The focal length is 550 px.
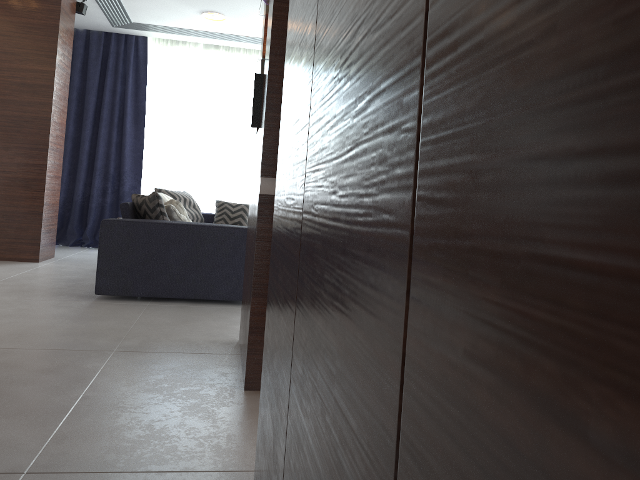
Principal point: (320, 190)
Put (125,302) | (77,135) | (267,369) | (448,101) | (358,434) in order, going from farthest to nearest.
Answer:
(77,135)
(125,302)
(267,369)
(358,434)
(448,101)

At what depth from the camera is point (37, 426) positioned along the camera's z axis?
1543 mm

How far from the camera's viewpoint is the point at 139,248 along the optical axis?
3437 millimetres

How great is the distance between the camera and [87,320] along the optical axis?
112 inches

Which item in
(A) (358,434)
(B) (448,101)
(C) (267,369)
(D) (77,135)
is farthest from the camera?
(D) (77,135)

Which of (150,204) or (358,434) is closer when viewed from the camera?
(358,434)

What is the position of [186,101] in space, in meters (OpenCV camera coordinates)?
(-1.63, -1.09, 6.75)

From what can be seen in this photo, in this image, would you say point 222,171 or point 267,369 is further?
point 222,171

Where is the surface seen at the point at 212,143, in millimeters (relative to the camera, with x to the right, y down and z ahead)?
(-1324, -581, 6782)

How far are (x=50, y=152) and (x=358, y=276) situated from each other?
514cm

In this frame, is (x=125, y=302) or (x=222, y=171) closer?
(x=125, y=302)

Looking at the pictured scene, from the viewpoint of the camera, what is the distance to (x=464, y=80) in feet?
0.94

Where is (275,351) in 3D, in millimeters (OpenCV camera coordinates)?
(-84, 307, 1055)

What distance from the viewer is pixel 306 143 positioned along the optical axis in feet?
2.81

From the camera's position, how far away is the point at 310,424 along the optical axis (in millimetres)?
639

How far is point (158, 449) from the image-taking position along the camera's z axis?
4.79 feet

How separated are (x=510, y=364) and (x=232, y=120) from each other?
6.77 meters

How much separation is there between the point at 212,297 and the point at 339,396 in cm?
312

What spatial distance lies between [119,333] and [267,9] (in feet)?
5.47

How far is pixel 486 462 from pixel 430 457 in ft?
0.21

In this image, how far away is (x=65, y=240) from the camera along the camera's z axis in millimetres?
6427

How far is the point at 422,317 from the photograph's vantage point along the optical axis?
1.05 feet

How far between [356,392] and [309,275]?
11.3 inches
